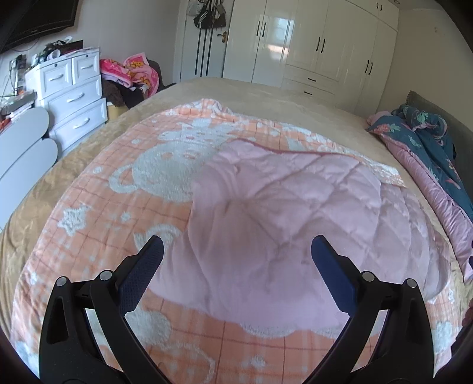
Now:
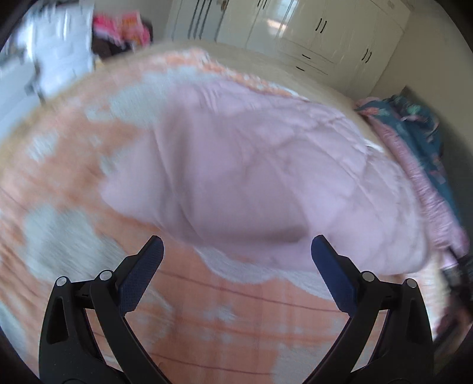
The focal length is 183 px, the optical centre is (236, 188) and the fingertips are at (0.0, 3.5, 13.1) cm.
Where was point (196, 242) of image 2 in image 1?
[232, 315]
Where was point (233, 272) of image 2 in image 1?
[263, 331]
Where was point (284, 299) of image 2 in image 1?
[306, 346]
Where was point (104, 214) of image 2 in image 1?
[149, 295]
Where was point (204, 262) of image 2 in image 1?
[240, 326]
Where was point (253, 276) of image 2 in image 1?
[280, 331]
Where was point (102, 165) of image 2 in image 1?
[135, 242]
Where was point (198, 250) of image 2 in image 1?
[234, 320]
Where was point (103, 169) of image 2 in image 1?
[136, 245]
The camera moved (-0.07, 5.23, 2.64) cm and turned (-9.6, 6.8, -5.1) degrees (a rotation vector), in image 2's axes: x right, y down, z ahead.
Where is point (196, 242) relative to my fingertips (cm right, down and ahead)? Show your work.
Same point in image 1: (232, 315)
Lens distortion: too large to triangulate
Estimated depth ≈ 14.7 cm
Right of the camera ≈ -3.4 cm
Down from the camera ≈ 4.6 cm
Offset = (right, down, depth) - fingertips = (-3.4, 4.6, 14.7) - (0.0, 3.5, 13.1) = (-3.4, 1.1, 1.6) cm
If I closed now, would that point be between the fingertips? maybe
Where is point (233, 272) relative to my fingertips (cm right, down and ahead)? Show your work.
Same point in image 1: (263, 331)
Lens distortion: too large to triangulate
Estimated depth ≈ 14.1 cm
Right of the camera ≈ -0.2 cm
Down from the camera ≈ 7.1 cm
Offset = (right, down, depth) - fingertips = (-0.2, 7.1, 14.1) - (0.0, 3.5, 13.1) = (-0.2, 3.6, 1.0) cm
If I closed now, would that point be between the fingertips? no
